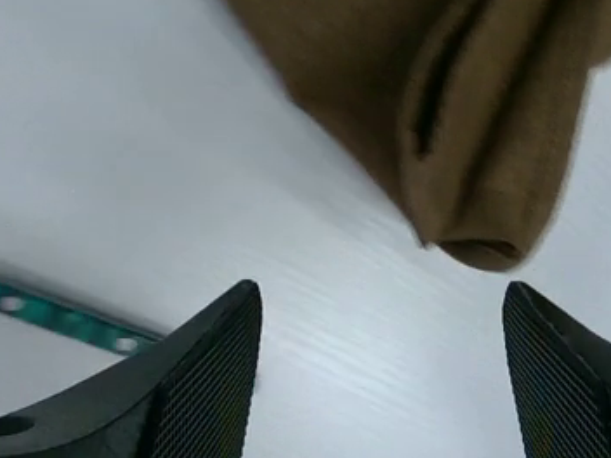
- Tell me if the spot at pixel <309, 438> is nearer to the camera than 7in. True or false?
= False
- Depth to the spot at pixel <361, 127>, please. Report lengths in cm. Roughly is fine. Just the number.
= 28
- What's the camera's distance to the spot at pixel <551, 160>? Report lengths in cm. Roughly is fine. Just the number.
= 26
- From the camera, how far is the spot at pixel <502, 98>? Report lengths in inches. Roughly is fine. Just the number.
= 10
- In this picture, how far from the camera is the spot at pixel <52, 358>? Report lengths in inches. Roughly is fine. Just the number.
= 12
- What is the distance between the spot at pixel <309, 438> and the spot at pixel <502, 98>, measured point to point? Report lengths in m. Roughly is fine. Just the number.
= 0.18
